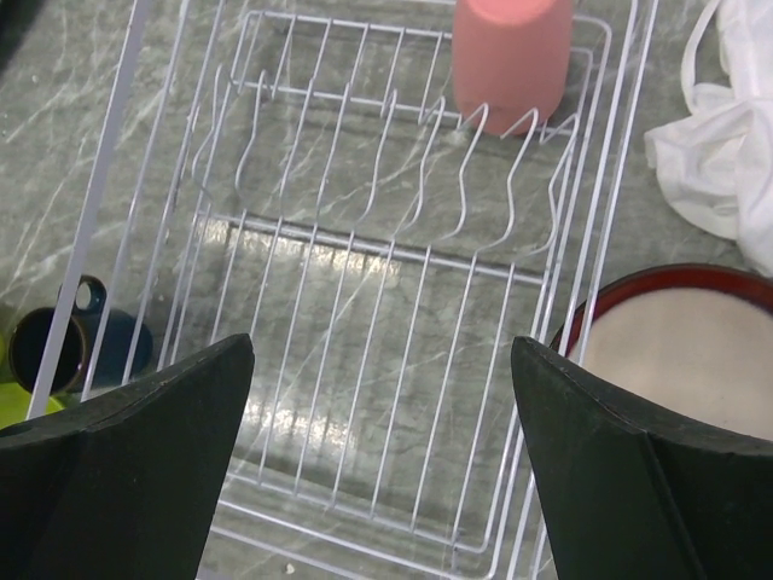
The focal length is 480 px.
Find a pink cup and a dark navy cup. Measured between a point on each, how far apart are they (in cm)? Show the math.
Pink cup: at (511, 42), depth ≈ 25.4 cm
Dark navy cup: at (30, 335), depth ≈ 34.4 cm
Difference in the image plane ≈ 37.0 cm
Depth difference = 34.4 - 25.4 = 9.0 cm
Total distance = sqrt(difference in the image plane^2 + depth difference^2) = sqrt(37.0^2 + 9.0^2) = 38.1 cm
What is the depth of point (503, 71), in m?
0.27
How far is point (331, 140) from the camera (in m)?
0.39
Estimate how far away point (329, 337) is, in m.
0.38
